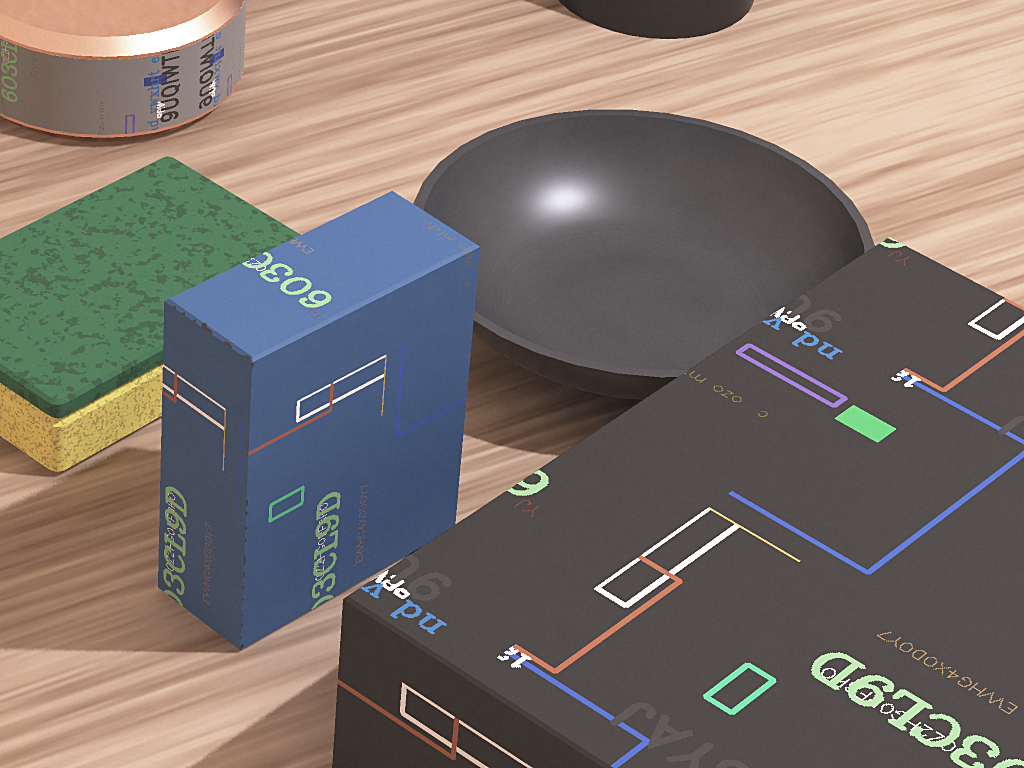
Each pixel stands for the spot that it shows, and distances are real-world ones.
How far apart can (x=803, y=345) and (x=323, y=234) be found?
123 mm

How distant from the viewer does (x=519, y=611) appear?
2.483 feet

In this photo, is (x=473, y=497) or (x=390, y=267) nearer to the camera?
(x=390, y=267)

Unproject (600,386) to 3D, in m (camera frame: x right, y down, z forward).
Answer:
(0.023, 0.001, 0.883)

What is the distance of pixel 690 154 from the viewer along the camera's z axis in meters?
0.971

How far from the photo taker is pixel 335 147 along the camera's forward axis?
998mm

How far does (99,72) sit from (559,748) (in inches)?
12.58

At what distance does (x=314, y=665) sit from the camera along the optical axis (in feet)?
2.690

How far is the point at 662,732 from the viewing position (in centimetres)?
72.9

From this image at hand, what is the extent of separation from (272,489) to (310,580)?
0.124 feet

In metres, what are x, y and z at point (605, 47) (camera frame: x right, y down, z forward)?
(0.028, -0.102, 1.053)

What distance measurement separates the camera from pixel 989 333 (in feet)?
2.802

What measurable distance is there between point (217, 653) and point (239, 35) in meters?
0.245

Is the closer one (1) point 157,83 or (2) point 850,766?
(2) point 850,766

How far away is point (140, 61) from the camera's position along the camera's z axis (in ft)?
3.191

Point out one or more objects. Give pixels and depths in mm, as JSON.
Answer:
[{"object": "bowl", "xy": [635, 240], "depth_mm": 964}, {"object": "sponge", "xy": [109, 303], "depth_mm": 888}]

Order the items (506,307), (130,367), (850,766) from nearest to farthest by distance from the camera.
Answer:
1. (850,766)
2. (130,367)
3. (506,307)

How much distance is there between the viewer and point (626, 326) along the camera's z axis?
3.057 ft
